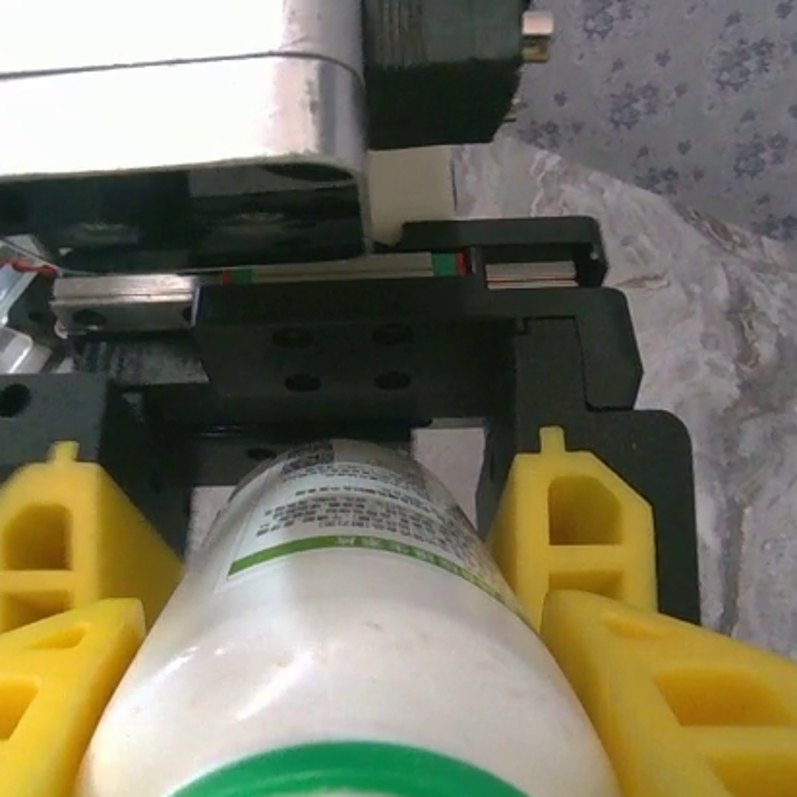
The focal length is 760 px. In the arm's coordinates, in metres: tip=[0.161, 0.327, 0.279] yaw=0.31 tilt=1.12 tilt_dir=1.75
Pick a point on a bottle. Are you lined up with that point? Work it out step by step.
Bottle: at (331, 641)
Where the gripper would land if lowered straight down: (341, 637)
Gap right in the picture ≈ -0.010 m
Gap up in the picture ≈ -0.011 m
Picture right, in the arm's axes = (cos(yaw), sin(yaw)) = (cos(0.31), sin(0.31)) = (0.952, 0.305)
Picture up, in the arm's axes = (-sin(yaw), cos(yaw)) = (-0.305, 0.952)
Move = gap right × picture right + gap up × picture up = -0.010 × (0.952, 0.305) + (-0.011) × (-0.305, 0.952) = (-0.006, -0.014) m
New position = tip + move = (0.161, 0.327) + (-0.006, -0.014) = (0.155, 0.313) m
Distance to move = √((-0.006)² + (-0.014)²) = 0.015 m
Lined up (within 0.02 m)? 0.015 < 0.02, so yes
